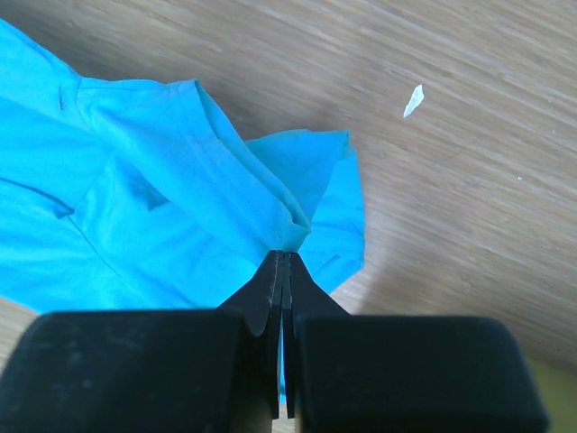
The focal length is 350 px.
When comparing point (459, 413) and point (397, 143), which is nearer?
point (459, 413)

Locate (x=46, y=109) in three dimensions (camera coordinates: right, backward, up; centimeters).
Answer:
(-17.5, -25.1, 7.7)

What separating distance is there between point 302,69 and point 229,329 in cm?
29.4

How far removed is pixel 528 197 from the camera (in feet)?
1.029

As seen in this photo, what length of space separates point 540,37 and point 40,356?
0.383 m

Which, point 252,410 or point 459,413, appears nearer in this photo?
point 459,413

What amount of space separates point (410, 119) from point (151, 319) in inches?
12.16

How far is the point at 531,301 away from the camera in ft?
1.086

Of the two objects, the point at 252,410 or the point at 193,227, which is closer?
the point at 252,410

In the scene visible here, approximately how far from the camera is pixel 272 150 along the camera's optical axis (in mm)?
254

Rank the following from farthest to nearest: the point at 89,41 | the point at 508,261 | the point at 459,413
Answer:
the point at 508,261, the point at 89,41, the point at 459,413

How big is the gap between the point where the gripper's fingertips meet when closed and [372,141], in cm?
19.4

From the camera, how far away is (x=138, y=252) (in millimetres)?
317

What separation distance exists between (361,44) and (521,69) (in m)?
0.137

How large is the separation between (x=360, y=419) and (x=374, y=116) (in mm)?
301

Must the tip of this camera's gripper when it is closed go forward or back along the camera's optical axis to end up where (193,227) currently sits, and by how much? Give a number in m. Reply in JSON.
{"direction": "forward", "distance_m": 0.163}

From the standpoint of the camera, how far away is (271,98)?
0.303 meters

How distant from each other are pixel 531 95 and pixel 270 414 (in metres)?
0.338

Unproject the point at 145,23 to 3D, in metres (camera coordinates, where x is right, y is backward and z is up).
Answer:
(-0.121, -0.294, 0.161)

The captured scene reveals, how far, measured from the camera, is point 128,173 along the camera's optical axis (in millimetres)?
302

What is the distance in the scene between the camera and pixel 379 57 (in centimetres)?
29.6

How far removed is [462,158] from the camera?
30.9cm

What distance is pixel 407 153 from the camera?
1.015ft

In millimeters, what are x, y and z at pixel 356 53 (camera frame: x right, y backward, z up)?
(56, -296, 137)

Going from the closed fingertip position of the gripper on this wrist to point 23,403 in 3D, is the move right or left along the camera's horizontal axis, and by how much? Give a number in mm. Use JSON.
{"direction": "left", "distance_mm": 20}

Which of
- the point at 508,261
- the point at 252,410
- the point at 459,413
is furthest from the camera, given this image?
the point at 508,261

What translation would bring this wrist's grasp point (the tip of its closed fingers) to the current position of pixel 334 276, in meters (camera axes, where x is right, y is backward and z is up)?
(0.043, -0.173, -0.037)
